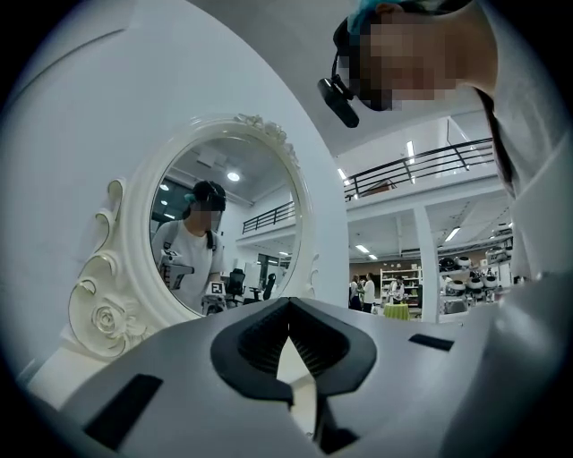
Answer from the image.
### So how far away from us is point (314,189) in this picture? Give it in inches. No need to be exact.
25 in.

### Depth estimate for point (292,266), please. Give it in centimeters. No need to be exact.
46 cm.

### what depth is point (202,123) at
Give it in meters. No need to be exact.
0.26 m.

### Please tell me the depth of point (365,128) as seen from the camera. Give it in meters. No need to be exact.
3.10 m.

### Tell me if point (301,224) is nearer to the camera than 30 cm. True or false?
False.

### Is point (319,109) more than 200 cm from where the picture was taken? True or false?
True.

